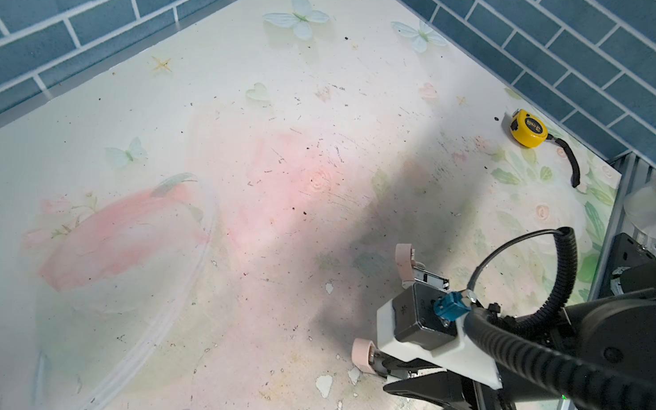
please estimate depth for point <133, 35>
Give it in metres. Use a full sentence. Point <133, 35> sits 0.45 meters from the camera.
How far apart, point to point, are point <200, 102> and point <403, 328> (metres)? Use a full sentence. Measured in 3D, the distance from point <200, 102> to point <403, 328> is 0.39 meters.
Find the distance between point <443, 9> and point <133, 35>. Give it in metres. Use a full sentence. The distance from point <443, 9> to point <133, 35> is 0.58 meters.
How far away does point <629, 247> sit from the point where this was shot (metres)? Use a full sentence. The camera's distance to point <629, 247> comes out to 0.50 meters.
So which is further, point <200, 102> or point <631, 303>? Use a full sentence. Of the pair point <200, 102> and point <631, 303>, the one farther out is point <200, 102>.
